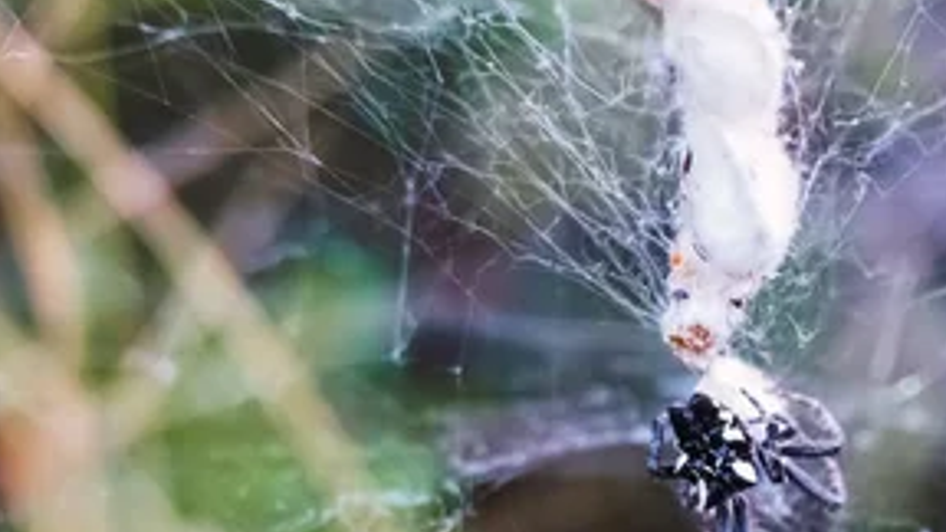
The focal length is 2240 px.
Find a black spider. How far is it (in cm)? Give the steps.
Pixel: (734, 461)
Edge pixels: (652, 444), (842, 497)
Apparent span = sqrt((842 - 652)^2 + (497 - 444)^2) = 197 px
Real span: about 1.3 cm
Depth = focal length * real span / apparent span = 2240 * 1.3 / 197 = 14.8 cm
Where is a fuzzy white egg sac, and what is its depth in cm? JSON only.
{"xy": [740, 198], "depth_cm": 13.2}
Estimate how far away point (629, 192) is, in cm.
13.8
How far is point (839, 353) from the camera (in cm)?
14.9
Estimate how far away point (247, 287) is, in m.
0.15
